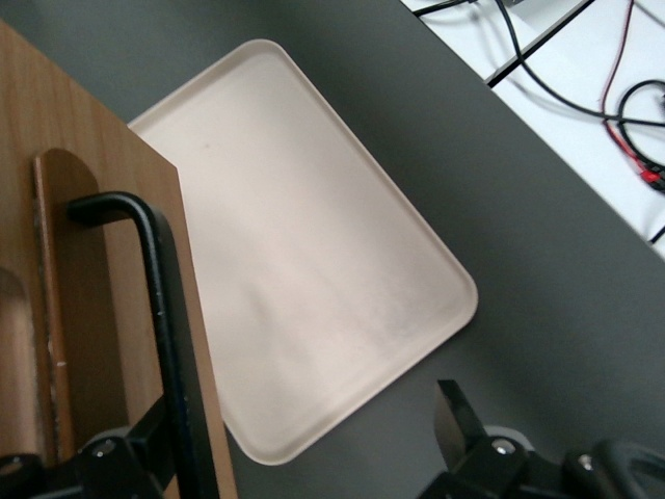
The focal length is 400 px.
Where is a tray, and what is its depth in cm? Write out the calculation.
Pixel: (330, 288)
Edges: (157, 105), (378, 391)
Apparent size = √((378 - 157)² + (391 - 105)²) = 361 px
Actual size ≈ 38.5 cm
Distance from the camera = focal length × actual size / apparent size = 400 × 38.5 / 361 = 42.7 cm
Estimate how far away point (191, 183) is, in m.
0.428
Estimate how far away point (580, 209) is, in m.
0.398
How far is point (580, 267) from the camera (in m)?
0.389
